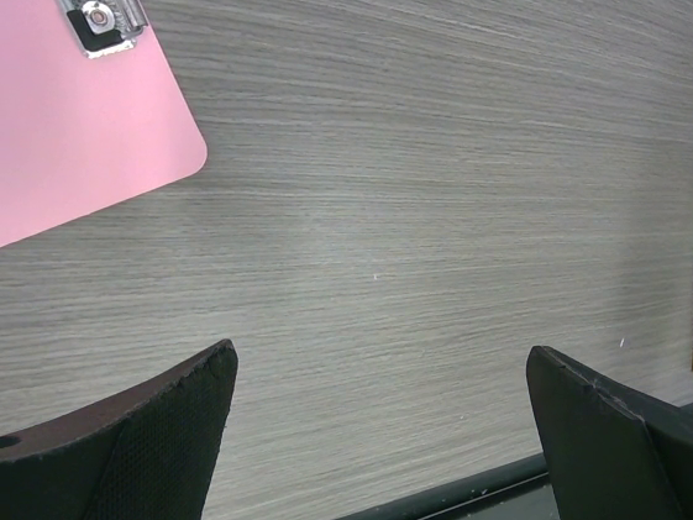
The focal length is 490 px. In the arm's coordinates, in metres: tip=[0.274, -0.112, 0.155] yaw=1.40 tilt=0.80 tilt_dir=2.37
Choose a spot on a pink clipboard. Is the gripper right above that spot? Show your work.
Pink clipboard: at (87, 126)
Where the gripper would land: (259, 268)
Error right in the image ≈ -0.073 m
Error up in the image ≈ 0.072 m
Image right, in the arm's axes = (cos(yaw), sin(yaw)) = (cos(1.40), sin(1.40)) = (0.170, 0.985)
Image up, in the arm's axes = (-sin(yaw), cos(yaw)) = (-0.985, 0.170)
Move = error right × image right + error up × image up = -0.073 × (0.170, 0.985) + 0.072 × (-0.985, 0.170) = (-0.083, -0.060) m
Goal = tip + move = (0.274, -0.112) + (-0.083, -0.060) = (0.191, -0.172) m
Distance to move = √((-0.083)² + (-0.060)²) = 0.102 m
Lined up (within 0.02 m)? 0.102 ≥ 0.02, so no
